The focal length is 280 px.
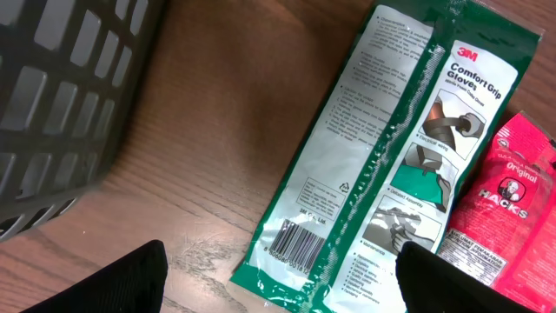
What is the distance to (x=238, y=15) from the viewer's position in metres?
0.234

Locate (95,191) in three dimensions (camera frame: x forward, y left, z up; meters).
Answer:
(0.228, 0.148, -0.026)

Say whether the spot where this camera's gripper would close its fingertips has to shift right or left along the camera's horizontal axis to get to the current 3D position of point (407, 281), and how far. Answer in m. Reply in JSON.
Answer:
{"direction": "right", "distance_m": 0.042}

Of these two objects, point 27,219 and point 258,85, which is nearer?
point 27,219

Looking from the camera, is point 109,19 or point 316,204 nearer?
point 109,19

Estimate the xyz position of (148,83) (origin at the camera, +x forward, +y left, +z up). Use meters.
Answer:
(0.231, 0.106, 0.063)

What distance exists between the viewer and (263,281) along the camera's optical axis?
223 millimetres

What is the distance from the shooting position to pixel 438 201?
0.719 ft

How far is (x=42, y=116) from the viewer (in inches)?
5.15

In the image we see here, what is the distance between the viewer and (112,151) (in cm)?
22.3

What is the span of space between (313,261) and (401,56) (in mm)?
177

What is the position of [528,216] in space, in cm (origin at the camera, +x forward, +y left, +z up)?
(20.9, -18.8, -4.2)

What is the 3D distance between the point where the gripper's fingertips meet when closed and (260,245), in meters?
0.134

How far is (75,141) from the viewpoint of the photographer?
0.164 meters

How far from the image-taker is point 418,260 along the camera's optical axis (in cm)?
8.2

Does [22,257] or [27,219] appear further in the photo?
[22,257]

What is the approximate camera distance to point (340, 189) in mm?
223

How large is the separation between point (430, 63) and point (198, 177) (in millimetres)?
207

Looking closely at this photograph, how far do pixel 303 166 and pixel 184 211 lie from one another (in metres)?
0.104

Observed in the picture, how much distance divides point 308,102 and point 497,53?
0.512 feet

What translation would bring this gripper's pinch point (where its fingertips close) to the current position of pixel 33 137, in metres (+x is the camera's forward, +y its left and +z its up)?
(0.035, 0.113, 0.044)

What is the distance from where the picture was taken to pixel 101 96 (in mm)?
174

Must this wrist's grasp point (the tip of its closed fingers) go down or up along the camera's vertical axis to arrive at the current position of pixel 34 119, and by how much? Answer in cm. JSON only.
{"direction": "up", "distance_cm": 5.2}

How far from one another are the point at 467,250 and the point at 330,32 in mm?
205

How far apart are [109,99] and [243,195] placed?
4.65 inches
